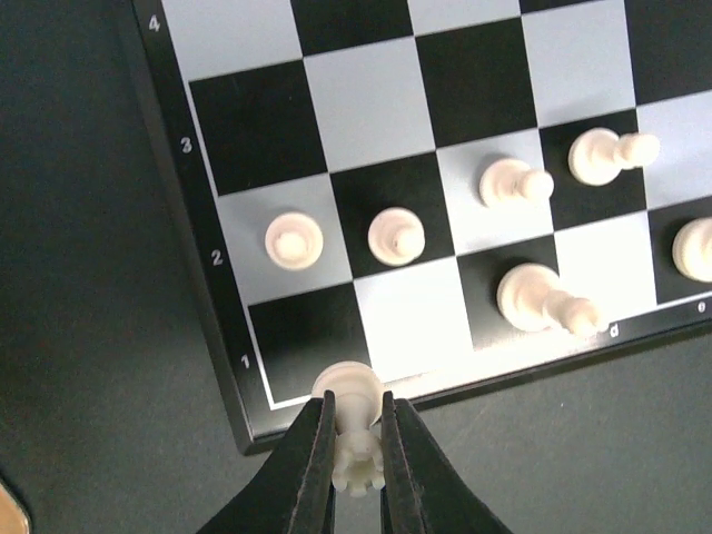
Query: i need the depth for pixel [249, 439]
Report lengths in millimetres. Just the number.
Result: 132
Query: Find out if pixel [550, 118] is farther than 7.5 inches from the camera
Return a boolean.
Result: False
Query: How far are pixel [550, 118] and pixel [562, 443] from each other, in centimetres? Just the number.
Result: 11.6
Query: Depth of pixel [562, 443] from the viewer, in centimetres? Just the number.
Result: 16.1
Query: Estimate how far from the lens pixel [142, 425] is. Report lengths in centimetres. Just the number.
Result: 14.3
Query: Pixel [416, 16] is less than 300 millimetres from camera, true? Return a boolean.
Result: True
